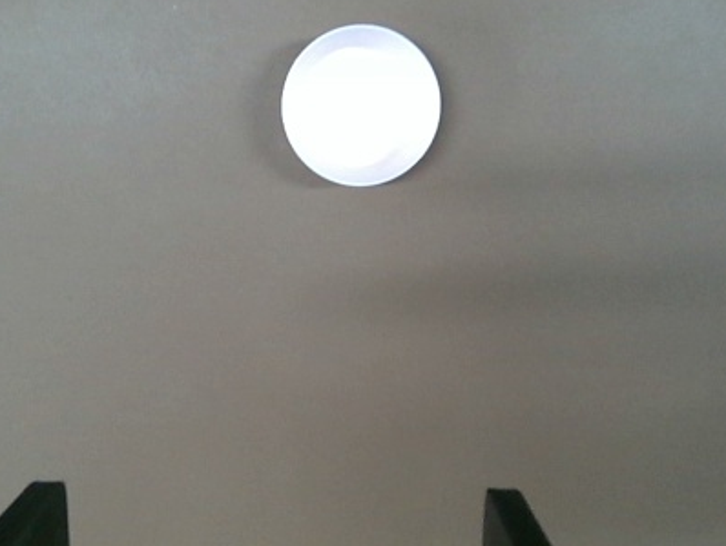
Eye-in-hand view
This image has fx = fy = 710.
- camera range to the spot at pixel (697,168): 60 centimetres
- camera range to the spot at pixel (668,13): 57 centimetres
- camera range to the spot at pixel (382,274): 60 centimetres
